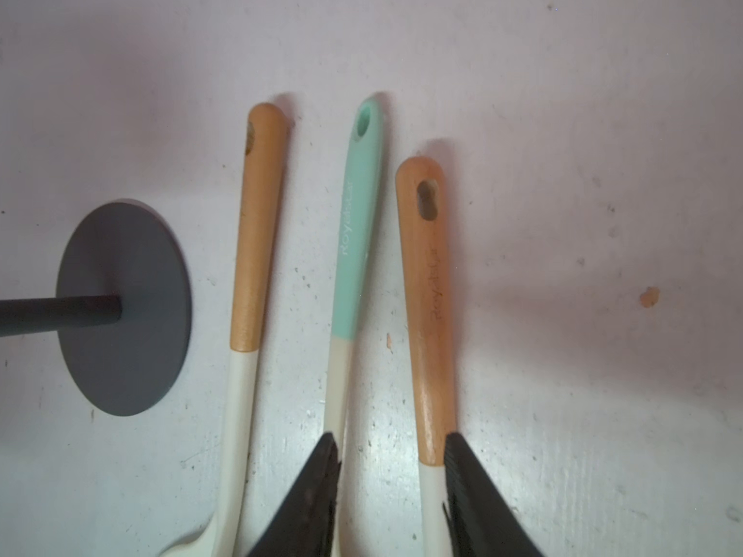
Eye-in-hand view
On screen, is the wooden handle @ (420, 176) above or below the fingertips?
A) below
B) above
B) above
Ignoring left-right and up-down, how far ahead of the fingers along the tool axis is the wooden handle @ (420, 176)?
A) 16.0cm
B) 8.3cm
B) 8.3cm
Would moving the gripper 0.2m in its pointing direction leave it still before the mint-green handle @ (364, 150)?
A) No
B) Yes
A) No
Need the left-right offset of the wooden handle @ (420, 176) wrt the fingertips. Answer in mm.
12mm right
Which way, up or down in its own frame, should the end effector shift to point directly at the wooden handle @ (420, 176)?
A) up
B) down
A) up
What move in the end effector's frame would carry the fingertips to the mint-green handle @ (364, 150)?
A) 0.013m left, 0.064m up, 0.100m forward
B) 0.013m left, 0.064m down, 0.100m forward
A) 0.013m left, 0.064m up, 0.100m forward
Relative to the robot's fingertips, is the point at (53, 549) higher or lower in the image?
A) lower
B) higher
A) lower
